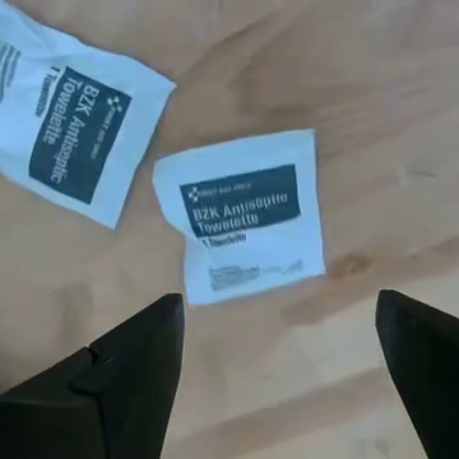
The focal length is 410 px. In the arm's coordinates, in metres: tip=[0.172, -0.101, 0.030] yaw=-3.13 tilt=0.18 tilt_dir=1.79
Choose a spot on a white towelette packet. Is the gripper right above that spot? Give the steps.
White towelette packet: pixel (242, 216)
Where the gripper would land: (265, 236)
Offset right in the image ≈ -0.008 m
Offset up in the image ≈ 0.008 m
Image right, in the arm's axes = (cos(yaw), sin(yaw)) = (cos(-3.13), sin(-3.13)) = (-1.000, -0.012)
Image up, in the arm's axes = (-sin(yaw), cos(yaw)) = (0.012, -1.000)
Move = offset right * image right + offset up * image up = -0.008 * (-1.000, -0.012) + 0.008 * (0.012, -1.000) = (0.008, -0.008) m
Goal = tip + move = (0.172, -0.101) + (0.008, -0.008) = (0.180, -0.109) m
Distance to move = sqrt(0.008^2 + (-0.008)^2) = 0.011 m
Lined up (within 0.02 m)? 0.011 < 0.02, so yes
